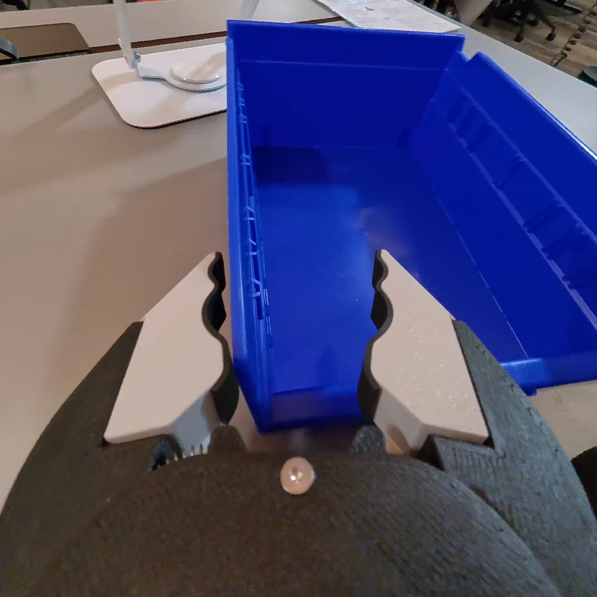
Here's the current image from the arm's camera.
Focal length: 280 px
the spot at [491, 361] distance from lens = 7.7cm
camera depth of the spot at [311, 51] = 23.3cm
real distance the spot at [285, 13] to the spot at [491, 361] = 70.5cm
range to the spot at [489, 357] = 7.8cm
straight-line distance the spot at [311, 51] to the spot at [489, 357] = 28.1cm
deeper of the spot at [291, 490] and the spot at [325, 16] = The spot at [325, 16]
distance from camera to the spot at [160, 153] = 28.4cm
